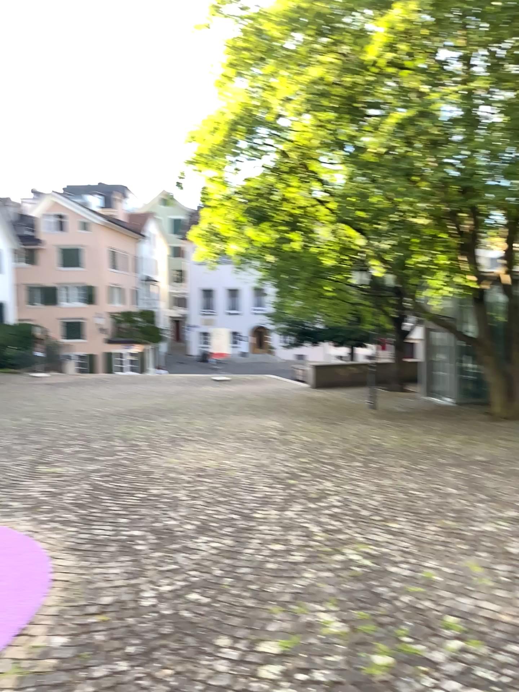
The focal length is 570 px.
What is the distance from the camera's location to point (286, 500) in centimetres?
480

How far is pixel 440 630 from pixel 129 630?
1.42 m

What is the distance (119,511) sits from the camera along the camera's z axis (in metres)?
4.73

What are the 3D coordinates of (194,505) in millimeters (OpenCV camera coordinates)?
(-528, 1384, 4758)

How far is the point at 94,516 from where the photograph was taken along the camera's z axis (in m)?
4.60

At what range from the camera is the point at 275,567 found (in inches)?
131

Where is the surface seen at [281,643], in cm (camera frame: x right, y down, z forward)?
(10, 132, 249)

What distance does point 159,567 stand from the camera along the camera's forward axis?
342 centimetres

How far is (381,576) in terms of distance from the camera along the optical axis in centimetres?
317

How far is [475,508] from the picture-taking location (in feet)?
14.5

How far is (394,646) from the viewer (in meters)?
2.44

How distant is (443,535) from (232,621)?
175 cm

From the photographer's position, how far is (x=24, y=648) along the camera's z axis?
2.54 m

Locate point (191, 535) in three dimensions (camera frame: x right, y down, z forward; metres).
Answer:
(-0.46, 1.37, 4.00)
